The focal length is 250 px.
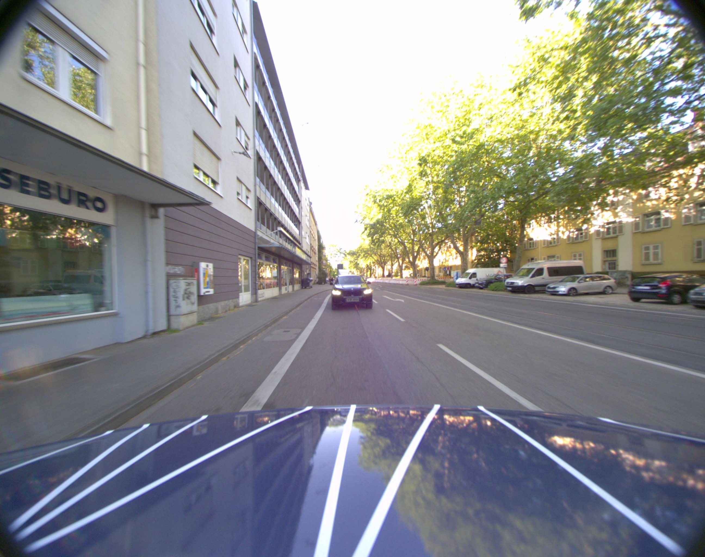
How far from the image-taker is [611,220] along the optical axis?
25.6 meters

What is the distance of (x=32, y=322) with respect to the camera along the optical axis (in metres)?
4.07

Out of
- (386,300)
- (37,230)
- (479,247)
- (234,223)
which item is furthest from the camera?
(479,247)

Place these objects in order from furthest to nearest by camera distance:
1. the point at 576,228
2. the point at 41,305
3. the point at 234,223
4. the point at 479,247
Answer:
the point at 479,247
the point at 576,228
the point at 234,223
the point at 41,305

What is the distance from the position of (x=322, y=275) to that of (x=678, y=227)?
153 feet

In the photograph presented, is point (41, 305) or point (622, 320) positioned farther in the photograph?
point (622, 320)

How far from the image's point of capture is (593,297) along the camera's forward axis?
16144 millimetres

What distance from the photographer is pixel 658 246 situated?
21818 mm

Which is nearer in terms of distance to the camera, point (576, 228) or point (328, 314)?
point (328, 314)

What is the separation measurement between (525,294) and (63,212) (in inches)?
958

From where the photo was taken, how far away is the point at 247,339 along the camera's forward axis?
21.6 feet

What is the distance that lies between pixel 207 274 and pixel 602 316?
13.5 metres

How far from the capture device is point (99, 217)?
16.1ft

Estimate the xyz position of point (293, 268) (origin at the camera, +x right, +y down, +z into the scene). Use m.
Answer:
(-6.40, -1.37, 26.22)

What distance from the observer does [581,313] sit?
937cm

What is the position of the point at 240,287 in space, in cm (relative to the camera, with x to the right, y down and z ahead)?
(-544, 31, 1184)

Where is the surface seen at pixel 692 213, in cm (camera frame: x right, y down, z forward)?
(2699, -541, 1975)

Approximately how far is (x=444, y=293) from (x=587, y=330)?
48.8 feet

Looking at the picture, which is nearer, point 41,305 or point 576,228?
point 41,305

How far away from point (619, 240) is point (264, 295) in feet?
111

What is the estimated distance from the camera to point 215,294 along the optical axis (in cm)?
912

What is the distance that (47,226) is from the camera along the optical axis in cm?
501

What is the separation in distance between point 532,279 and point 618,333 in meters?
15.1
